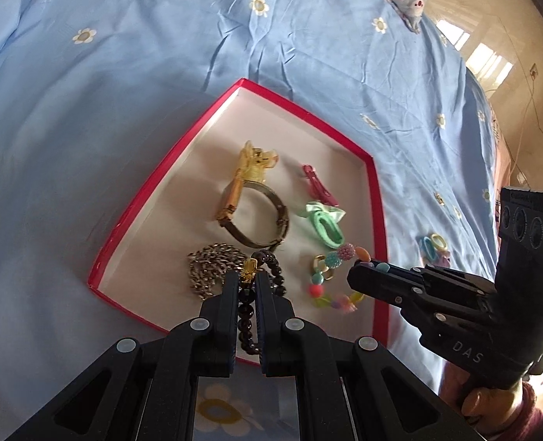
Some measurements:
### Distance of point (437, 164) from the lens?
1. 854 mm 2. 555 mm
2

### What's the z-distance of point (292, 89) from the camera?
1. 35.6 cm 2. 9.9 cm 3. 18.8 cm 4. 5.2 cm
1

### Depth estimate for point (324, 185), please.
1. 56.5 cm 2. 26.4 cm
2

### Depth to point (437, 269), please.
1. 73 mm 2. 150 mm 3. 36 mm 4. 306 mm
2

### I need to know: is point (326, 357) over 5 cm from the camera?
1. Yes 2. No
1

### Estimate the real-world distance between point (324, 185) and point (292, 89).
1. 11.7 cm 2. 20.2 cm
2

